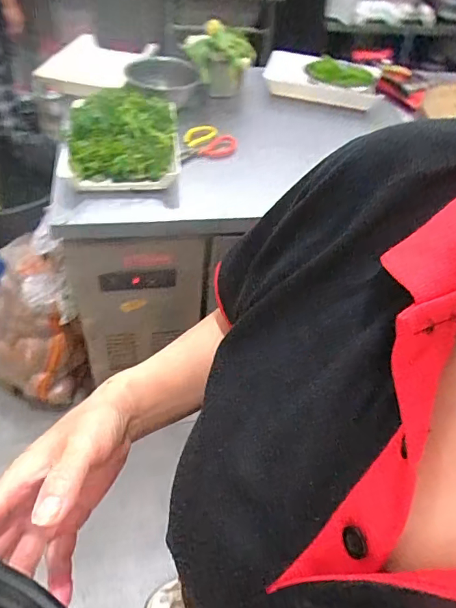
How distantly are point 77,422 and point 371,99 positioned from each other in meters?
1.309

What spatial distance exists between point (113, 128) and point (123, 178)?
0.109 meters

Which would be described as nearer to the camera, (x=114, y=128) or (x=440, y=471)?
(x=440, y=471)

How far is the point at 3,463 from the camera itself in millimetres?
1317

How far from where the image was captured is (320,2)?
185.6 cm

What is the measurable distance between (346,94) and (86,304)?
94.4 centimetres

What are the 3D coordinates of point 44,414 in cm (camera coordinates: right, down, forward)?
(-56.1, 33.7, 139.1)

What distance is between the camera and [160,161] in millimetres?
961

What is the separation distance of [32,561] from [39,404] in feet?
3.861

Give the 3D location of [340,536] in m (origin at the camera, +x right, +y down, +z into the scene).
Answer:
(0.046, 0.095, 0.187)

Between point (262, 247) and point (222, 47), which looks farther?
point (222, 47)

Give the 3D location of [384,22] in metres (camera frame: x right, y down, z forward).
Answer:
(0.780, -1.400, 2.261)

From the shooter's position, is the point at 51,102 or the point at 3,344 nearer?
the point at 3,344

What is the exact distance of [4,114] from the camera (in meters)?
2.001

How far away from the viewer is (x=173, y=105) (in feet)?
3.684

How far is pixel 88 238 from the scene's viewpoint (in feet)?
2.973

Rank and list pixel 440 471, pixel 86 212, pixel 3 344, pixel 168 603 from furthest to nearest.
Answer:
1. pixel 3 344
2. pixel 168 603
3. pixel 86 212
4. pixel 440 471

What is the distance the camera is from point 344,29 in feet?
6.850

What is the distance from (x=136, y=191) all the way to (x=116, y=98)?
0.249 metres

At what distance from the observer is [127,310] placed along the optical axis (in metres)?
1.099

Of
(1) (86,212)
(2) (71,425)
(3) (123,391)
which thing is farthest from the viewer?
(1) (86,212)

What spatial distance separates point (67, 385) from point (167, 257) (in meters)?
0.605

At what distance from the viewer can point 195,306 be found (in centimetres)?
114.9
